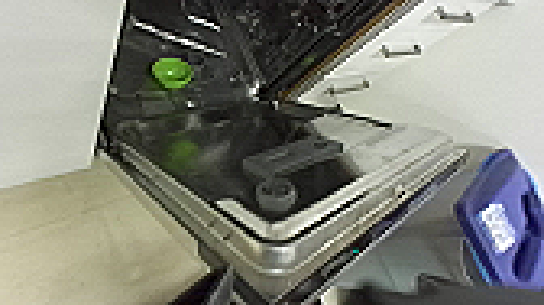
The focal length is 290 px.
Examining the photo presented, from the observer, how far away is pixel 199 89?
3.115 ft

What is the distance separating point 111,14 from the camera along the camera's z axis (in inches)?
14.64

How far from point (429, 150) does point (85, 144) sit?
27.93 inches

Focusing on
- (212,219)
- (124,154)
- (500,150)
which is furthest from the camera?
(500,150)

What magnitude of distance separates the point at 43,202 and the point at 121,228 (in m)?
0.210

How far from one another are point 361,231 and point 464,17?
0.801 m

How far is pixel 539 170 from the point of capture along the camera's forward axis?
0.878m

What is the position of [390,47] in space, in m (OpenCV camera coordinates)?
(0.348, -0.311, 0.864)

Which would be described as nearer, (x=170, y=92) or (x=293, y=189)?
(x=293, y=189)

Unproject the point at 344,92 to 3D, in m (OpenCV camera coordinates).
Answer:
(0.258, -0.213, 1.039)

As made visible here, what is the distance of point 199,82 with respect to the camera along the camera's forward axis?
3.142 feet

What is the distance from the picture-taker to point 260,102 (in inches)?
39.14

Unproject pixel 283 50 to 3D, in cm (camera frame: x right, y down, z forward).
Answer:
(3.8, -33.5, 96.2)

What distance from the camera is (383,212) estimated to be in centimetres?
40.2

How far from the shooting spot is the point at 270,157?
1.654 ft

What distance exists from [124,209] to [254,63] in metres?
0.638

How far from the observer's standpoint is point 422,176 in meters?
0.477

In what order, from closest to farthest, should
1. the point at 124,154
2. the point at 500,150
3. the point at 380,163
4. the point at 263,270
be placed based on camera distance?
the point at 263,270
the point at 380,163
the point at 124,154
the point at 500,150

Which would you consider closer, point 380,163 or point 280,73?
point 380,163

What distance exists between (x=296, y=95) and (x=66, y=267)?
0.818 metres

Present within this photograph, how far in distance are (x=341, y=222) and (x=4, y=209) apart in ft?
2.843

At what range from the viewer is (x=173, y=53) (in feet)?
3.124

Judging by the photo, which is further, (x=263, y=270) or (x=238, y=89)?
(x=238, y=89)
